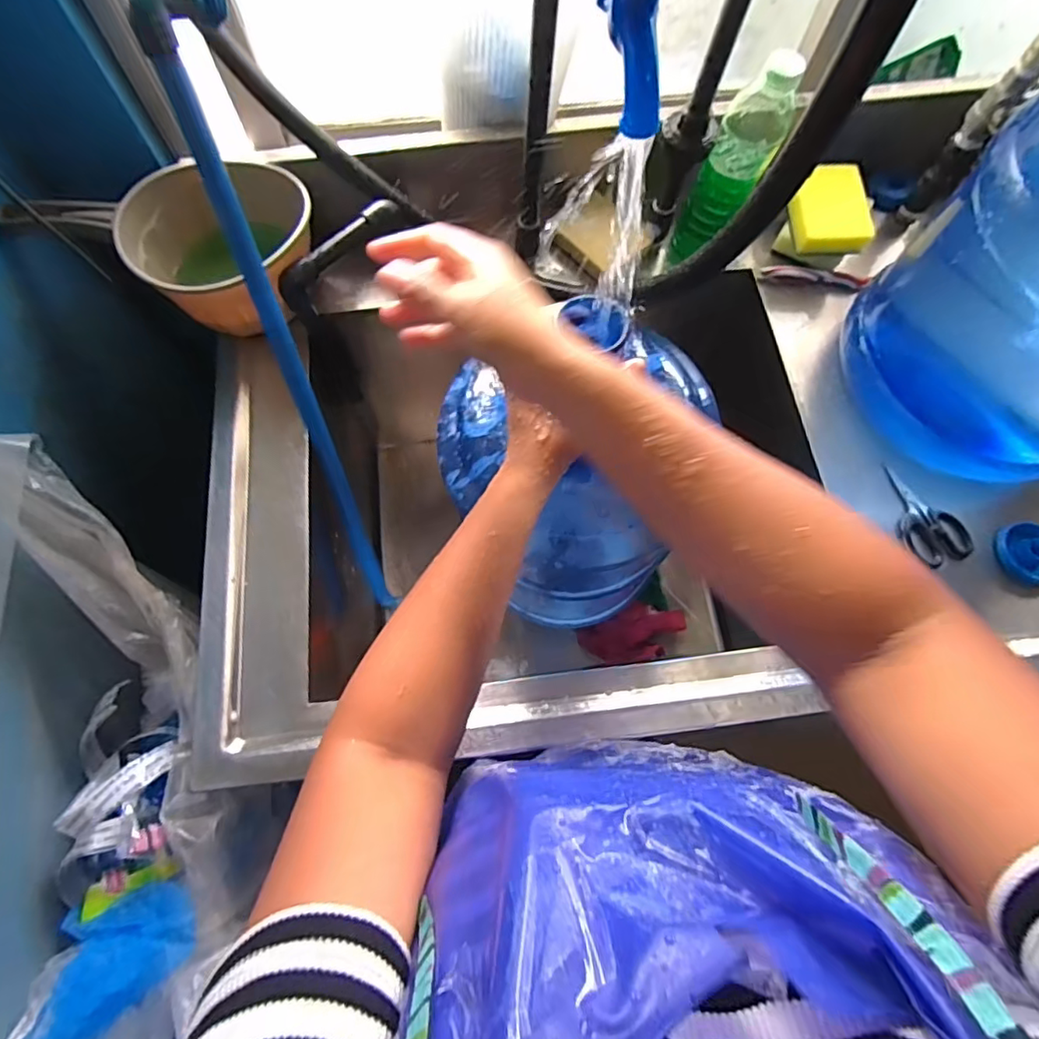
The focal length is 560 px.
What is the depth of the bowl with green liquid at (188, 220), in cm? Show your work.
Endpoints: (112, 241), (311, 241)
Physical size ≈ 21.2 cm
Size in the image = 311 - 112 = 199 px
Depth = focal length * physical size / size in the image = 560 * 21.2 / 199 = 59.7 cm
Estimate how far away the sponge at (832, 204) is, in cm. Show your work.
Endpoints: (832, 164), (832, 255)
Physical size ≈ 10.0 cm
Size in the image = 255 - 164 = 91 px
Depth = focal length * physical size / size in the image = 560 * 10.0 / 91 = 61.5 cm
